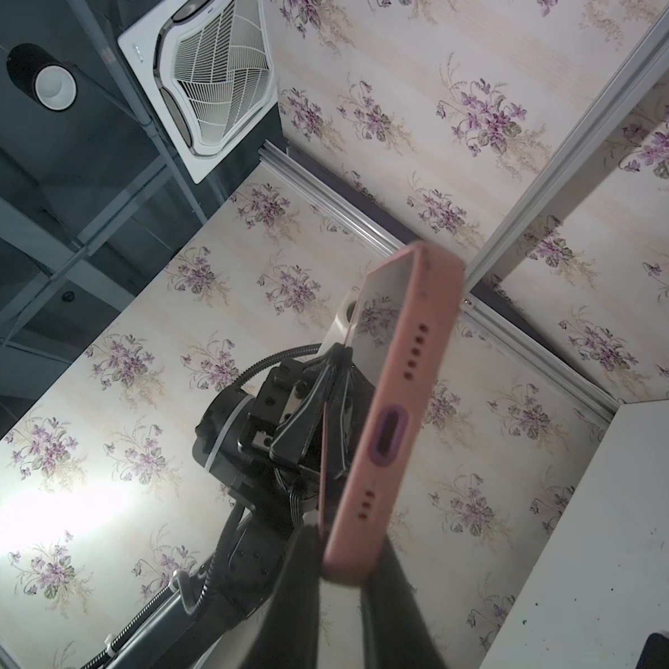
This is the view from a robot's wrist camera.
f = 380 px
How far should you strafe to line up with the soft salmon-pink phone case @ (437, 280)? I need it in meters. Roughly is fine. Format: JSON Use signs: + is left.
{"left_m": -0.02}

